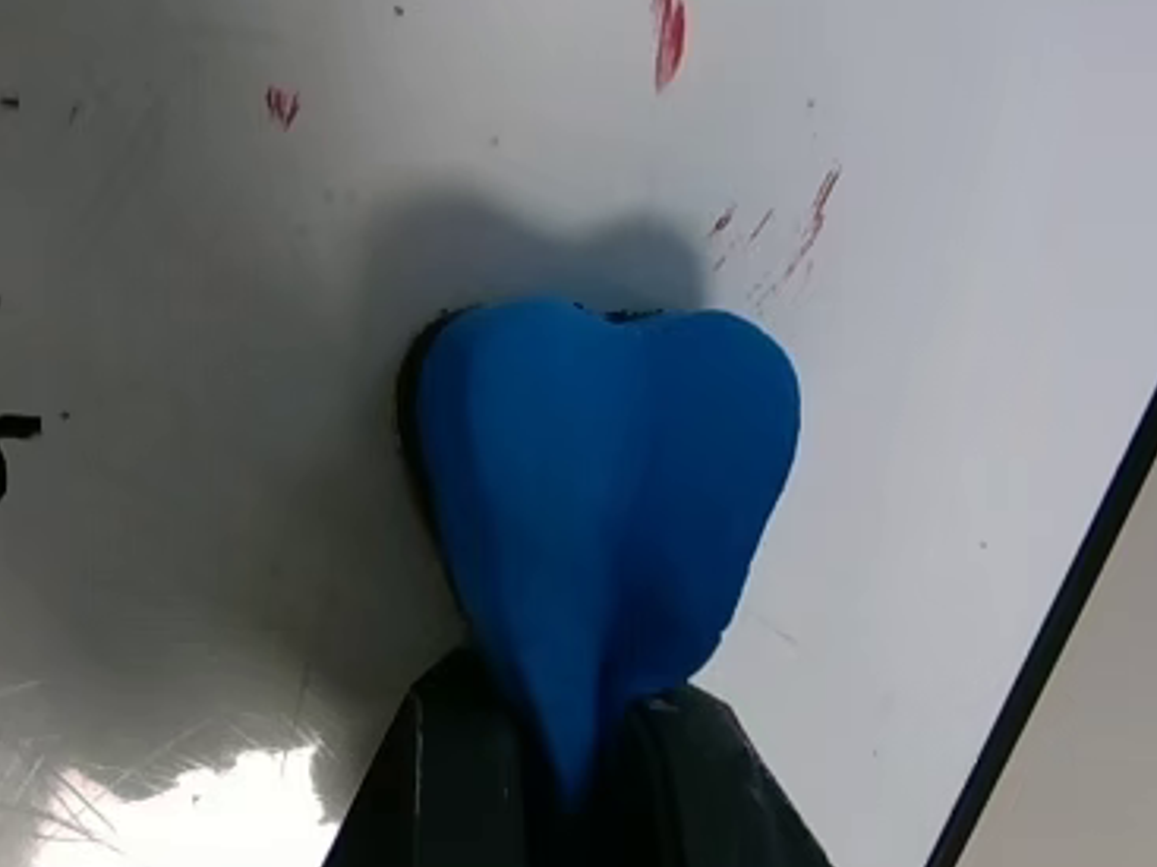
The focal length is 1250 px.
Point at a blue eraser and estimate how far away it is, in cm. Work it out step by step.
Location: (603, 502)
Edges: (448, 576), (776, 494)
Apparent size = √((776 - 448)² + (576 - 494)²) = 338 px
True size ≈ 3.2 cm
Distance = focal length · true size / apparent size = 1250 · 3.2 / 338 = 11.8 cm
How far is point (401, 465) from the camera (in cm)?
12.3
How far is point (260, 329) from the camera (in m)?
0.109
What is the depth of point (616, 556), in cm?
10.9
